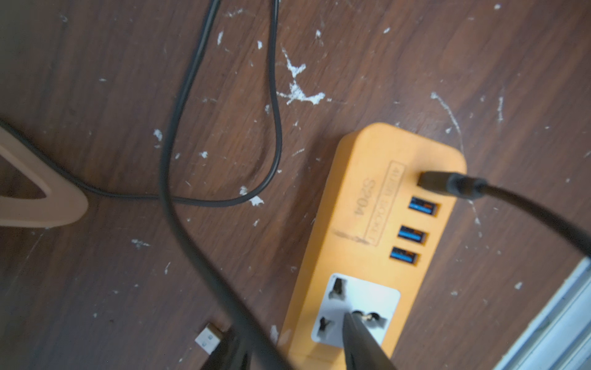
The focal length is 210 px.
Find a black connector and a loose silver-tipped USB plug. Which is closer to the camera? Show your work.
Black connector: at (448, 184), depth ≈ 7.4 cm
Loose silver-tipped USB plug: at (209, 338), depth ≈ 12.6 cm
Compare the depths: 7.4 < 12.6
Answer: black connector
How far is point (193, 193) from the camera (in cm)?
12.1
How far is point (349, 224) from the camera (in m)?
0.090
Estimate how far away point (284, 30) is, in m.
0.114
